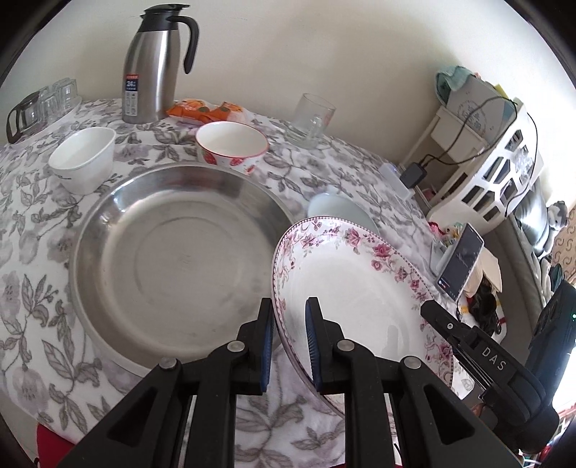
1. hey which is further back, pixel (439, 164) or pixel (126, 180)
pixel (439, 164)
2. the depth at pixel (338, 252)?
~20.1 centimeters
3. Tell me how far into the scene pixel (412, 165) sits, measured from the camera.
~47.0 centimeters
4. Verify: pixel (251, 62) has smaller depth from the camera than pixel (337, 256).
no
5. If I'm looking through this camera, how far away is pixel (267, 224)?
~25.1 centimeters
